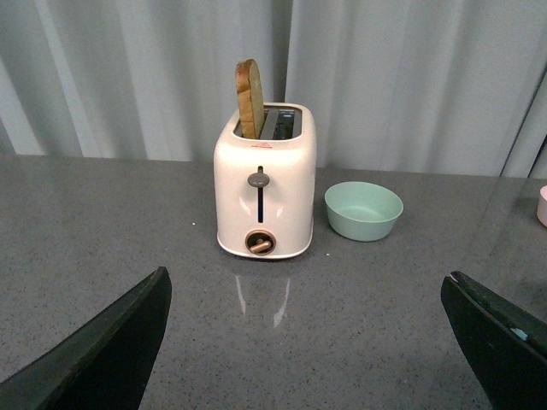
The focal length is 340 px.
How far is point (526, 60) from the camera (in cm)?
58.5
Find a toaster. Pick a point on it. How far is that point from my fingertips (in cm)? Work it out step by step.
Where the fingertips would meet: at (303, 281), depth ≈ 10.2 cm
Toaster: at (265, 175), depth ≈ 38.3 cm
Forward = object depth - fingertip depth = 38.3 - 10.2 = 28.1 cm
Right of the fingertips ≈ -1.8 cm
Down from the fingertips ≈ -6.0 cm
Straight-line distance = √(forward² + right² + down²) = √(28.1² + (-1.8)² + (-6.0)²) = 28.8 cm
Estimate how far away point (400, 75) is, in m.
0.618
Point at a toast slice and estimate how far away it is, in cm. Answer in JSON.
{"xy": [248, 76], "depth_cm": 42.5}
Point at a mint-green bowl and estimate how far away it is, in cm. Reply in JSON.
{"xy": [363, 209], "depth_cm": 58.6}
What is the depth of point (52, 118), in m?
0.728
